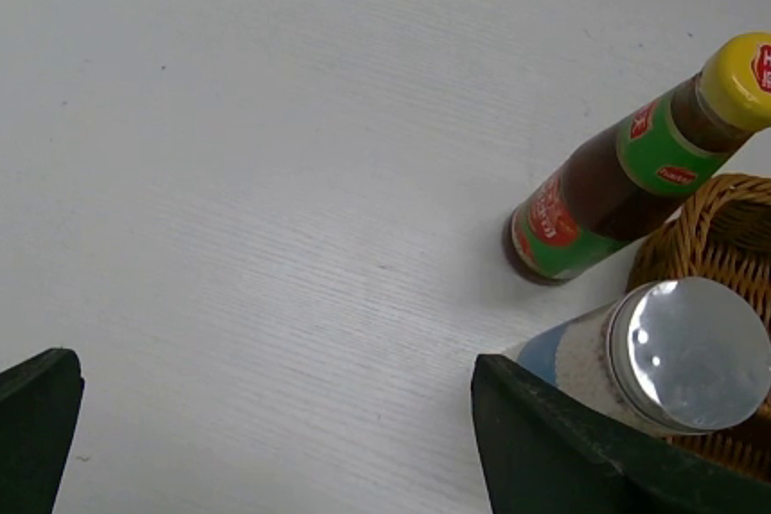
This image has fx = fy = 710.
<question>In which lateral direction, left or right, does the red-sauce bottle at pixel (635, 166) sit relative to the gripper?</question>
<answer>right</answer>
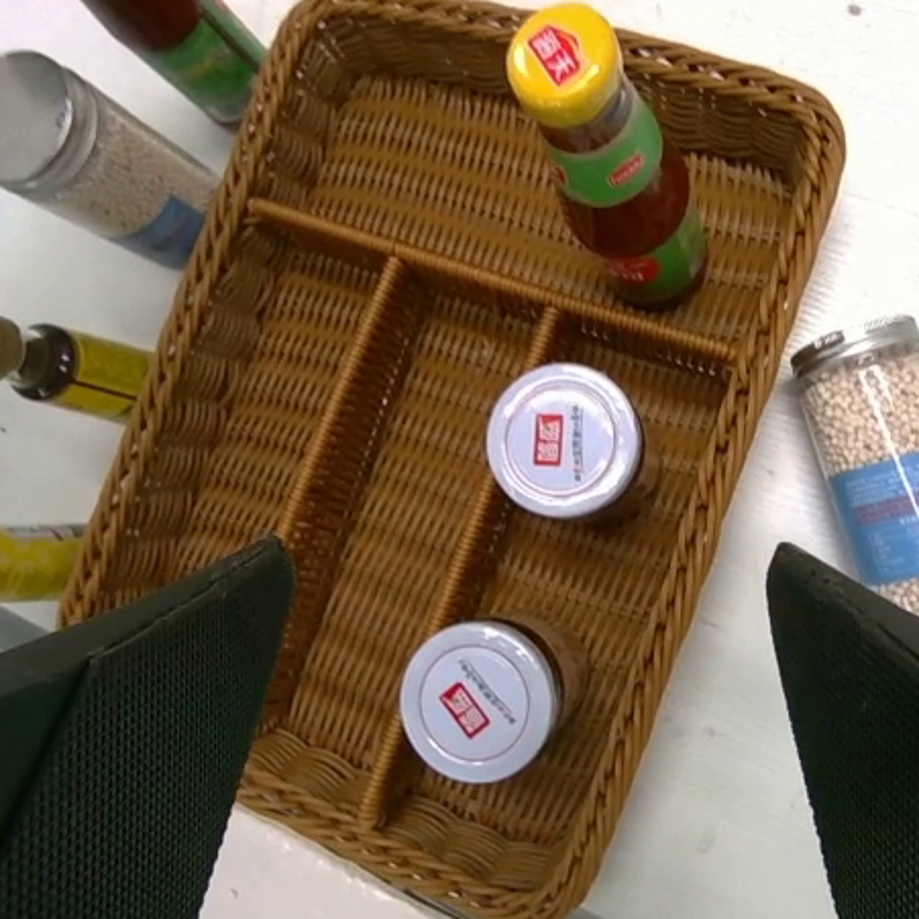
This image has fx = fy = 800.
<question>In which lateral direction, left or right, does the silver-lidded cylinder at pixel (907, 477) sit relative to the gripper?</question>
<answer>right</answer>
